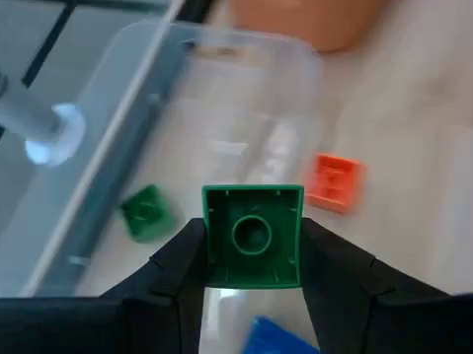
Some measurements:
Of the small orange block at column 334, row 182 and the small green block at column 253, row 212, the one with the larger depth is the small orange block.
